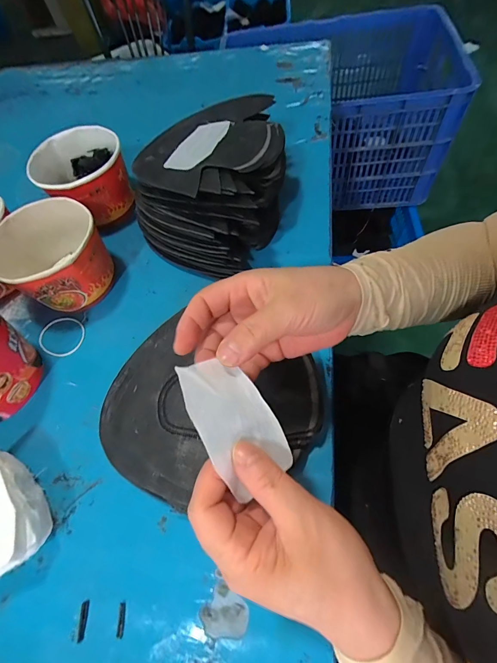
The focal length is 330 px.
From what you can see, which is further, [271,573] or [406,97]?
[406,97]

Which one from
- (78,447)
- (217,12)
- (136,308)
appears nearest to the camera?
(78,447)

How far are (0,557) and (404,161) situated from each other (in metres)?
1.031

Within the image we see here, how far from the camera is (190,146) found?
37.0cm

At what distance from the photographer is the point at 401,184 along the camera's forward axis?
0.904 metres

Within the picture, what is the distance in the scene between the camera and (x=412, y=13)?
32.00 inches

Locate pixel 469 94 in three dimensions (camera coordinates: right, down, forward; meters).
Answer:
(0.447, -0.479, 0.658)

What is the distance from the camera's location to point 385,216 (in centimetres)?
97.7

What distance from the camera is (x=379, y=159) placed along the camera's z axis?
84.6 cm

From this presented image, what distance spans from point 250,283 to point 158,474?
0.178 meters

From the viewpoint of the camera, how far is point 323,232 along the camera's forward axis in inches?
16.30

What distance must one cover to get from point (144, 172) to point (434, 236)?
315mm

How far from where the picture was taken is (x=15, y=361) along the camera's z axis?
32.5 centimetres

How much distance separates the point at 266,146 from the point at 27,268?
0.332m

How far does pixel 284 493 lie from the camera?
0.585ft

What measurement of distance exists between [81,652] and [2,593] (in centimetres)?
8.6

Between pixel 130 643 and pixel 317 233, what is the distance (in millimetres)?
440

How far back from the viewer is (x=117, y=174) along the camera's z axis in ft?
1.374

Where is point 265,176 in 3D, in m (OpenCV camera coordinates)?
(0.019, -0.173, 0.361)

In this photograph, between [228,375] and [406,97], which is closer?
[228,375]

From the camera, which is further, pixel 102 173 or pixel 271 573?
pixel 102 173

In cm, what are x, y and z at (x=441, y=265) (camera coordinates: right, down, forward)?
(16.5, -5.6, 27.8)

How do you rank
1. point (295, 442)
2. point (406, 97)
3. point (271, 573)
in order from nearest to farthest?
1. point (271, 573)
2. point (295, 442)
3. point (406, 97)
